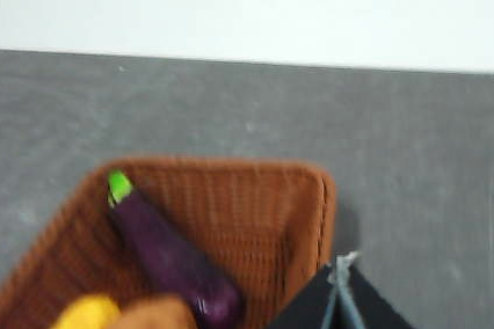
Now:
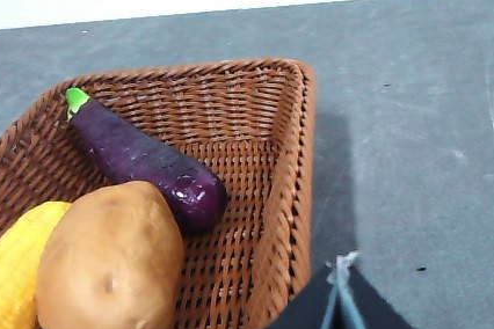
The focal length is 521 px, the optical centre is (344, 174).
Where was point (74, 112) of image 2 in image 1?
[117, 202]
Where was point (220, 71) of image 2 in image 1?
[251, 169]
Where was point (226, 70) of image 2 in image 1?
[256, 170]
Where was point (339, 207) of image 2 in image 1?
hidden
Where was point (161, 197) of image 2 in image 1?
[189, 314]
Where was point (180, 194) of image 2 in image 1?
[204, 303]
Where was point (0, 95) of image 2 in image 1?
[39, 136]
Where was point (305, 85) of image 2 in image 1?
[326, 200]
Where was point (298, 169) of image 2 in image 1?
hidden
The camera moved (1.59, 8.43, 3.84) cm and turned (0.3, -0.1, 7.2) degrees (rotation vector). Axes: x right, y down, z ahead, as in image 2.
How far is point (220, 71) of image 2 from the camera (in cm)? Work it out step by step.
In image 1: (251, 169)
Lens distortion: small
Without the rotation = (251, 169) rotated by (-0.3, 0.1, -7.2) degrees = (252, 183)
Shift in y = 183 - 71 = 112 px
Pixels from centre = 183 - 174 = 9 px
Depth = (focal length × move down - pixels from centre × move ahead) / shift = (521 × 8.43 - 9 × 3.84) / 112 = (4392.03 - 34.56) / 112 = 4357.47 / 112 = 38.9 cm
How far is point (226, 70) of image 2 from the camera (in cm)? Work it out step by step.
In image 1: (256, 170)
Lens distortion: small
Without the rotation = (256, 170) rotated by (-0.3, 0.1, -7.2) degrees = (257, 184)
Shift in y = 184 - 70 = 114 px
Pixels from centre = 184 - 174 = 10 px
Depth = (focal length × move down - pixels from centre × move ahead) / shift = (521 × 8.43 - 10 × 3.84) / 114 = (4392.03 - 38.4) / 114 = 4353.63 / 114 = 38.2 cm
